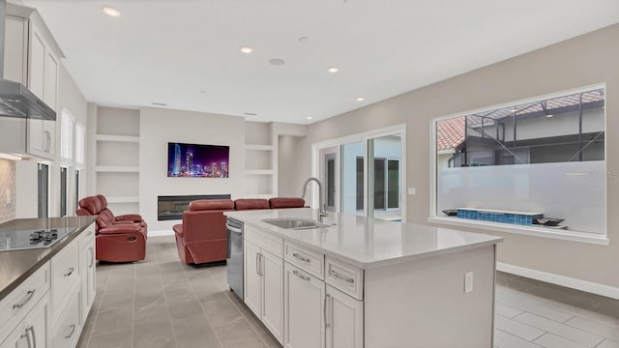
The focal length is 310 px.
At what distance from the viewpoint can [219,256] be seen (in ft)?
15.0

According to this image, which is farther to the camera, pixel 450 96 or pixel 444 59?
pixel 450 96

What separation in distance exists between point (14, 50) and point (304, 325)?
9.12 feet

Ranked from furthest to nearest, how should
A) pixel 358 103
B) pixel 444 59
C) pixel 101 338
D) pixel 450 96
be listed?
pixel 358 103
pixel 450 96
pixel 444 59
pixel 101 338

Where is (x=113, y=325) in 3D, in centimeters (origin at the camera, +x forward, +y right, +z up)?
(274, -170, -132)

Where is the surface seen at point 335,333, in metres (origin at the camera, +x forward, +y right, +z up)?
(1.66, 0.14, -0.84)

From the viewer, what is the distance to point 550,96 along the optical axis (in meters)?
3.87

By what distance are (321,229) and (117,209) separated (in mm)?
6778

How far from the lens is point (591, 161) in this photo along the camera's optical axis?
3592 mm

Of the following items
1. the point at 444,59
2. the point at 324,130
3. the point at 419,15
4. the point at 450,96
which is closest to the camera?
the point at 419,15

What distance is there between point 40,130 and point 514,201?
17.6 ft

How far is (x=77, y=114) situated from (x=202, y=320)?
502 centimetres

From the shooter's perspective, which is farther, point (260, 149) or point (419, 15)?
point (260, 149)

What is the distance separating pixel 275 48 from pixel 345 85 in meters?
1.88

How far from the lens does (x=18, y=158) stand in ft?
8.63

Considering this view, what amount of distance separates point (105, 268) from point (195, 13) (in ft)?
12.2

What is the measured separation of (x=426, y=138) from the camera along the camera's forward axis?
546cm

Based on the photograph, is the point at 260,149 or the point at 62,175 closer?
the point at 62,175

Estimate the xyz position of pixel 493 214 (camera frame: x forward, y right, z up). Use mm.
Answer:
(4535, 2654, -578)

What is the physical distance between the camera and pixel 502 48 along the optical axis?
392 centimetres

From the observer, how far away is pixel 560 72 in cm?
375

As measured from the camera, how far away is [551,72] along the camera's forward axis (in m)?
3.83

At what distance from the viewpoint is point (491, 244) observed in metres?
1.98
